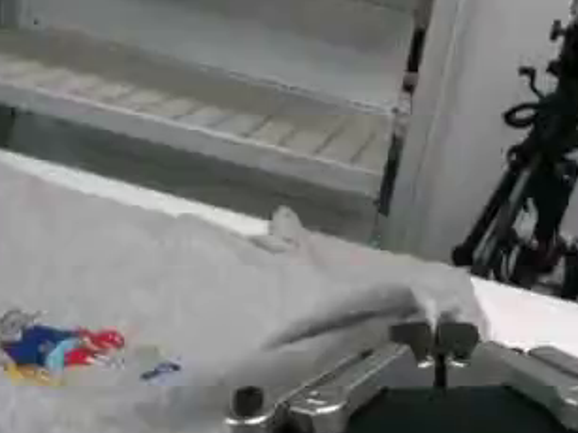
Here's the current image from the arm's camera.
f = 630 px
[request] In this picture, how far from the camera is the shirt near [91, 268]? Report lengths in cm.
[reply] approx. 47.8 centimeters
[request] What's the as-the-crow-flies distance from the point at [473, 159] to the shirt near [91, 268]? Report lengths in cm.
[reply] approx. 102.7 centimeters
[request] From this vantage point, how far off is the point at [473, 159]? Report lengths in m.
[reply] approx. 1.334 meters
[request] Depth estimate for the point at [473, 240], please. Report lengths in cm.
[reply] approx. 125.8 centimeters
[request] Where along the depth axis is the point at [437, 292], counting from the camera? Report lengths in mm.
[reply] approx. 498 millimeters
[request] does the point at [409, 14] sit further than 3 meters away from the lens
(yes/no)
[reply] no
